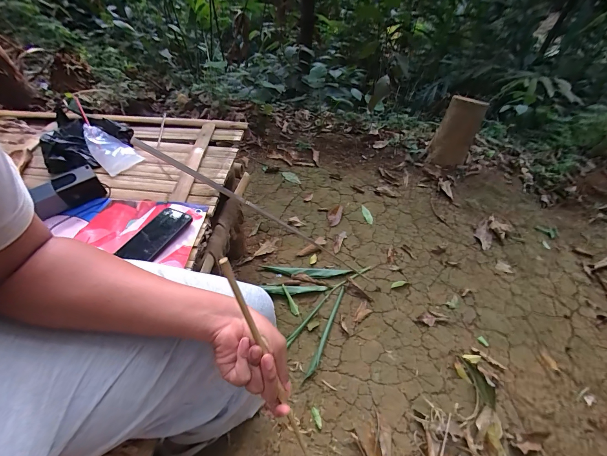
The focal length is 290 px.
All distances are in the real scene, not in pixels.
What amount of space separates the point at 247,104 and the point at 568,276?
181.2 centimetres

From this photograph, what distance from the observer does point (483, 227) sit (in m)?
1.30

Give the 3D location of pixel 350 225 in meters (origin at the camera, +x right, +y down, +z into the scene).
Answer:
(0.206, -0.010, 1.291)

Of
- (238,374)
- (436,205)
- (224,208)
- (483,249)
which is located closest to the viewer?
(238,374)

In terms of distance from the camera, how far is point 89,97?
1714 mm

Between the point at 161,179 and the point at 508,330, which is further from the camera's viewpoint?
the point at 508,330

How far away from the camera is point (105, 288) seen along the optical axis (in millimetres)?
339

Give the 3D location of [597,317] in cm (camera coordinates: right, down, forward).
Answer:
(108.8, 33.2, 107.7)

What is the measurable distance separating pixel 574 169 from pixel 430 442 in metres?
1.70

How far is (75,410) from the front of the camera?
0.31 meters

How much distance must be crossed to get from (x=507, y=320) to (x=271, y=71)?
2263mm

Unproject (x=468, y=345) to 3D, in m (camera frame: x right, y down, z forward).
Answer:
(0.558, 0.397, 0.982)

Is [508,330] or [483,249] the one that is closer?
[508,330]

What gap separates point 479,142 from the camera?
1.77m

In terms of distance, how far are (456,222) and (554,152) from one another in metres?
0.98

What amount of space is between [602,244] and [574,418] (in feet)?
2.83

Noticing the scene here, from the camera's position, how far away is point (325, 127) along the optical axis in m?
1.75

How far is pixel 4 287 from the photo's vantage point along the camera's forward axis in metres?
0.31

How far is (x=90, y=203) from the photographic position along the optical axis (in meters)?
0.66

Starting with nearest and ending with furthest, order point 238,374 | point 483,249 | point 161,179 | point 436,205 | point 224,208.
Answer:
point 238,374 < point 161,179 < point 224,208 < point 483,249 < point 436,205

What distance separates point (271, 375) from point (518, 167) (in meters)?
1.90

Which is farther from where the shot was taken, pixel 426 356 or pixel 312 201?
pixel 312 201

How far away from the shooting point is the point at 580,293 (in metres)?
1.14
